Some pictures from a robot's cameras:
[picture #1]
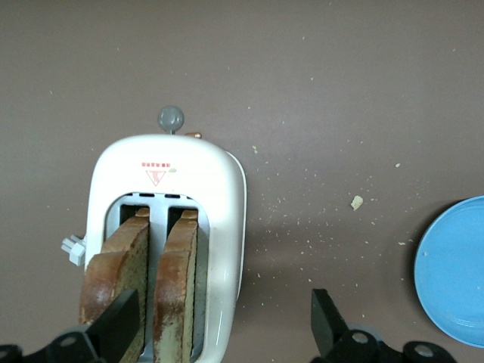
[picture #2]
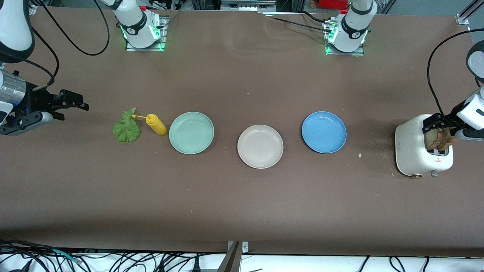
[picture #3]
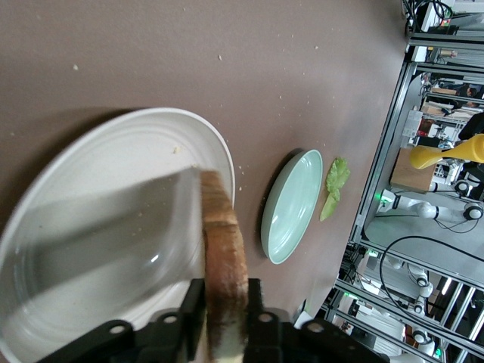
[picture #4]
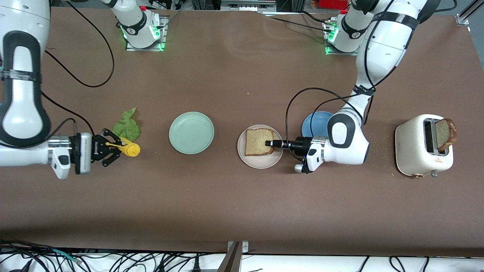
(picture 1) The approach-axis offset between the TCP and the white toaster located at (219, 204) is 8.4cm.
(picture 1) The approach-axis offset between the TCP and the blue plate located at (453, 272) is 22.3cm.
